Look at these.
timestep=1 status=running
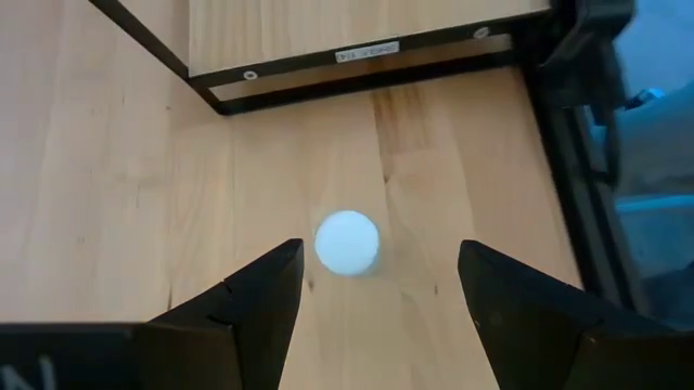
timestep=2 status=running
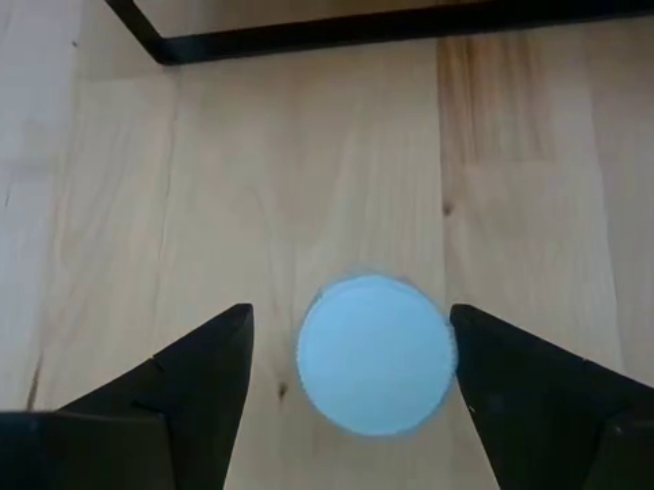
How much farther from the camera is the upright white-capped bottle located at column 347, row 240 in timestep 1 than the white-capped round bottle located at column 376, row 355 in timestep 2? 2.8in
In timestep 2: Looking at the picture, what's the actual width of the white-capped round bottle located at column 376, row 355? 1.0in
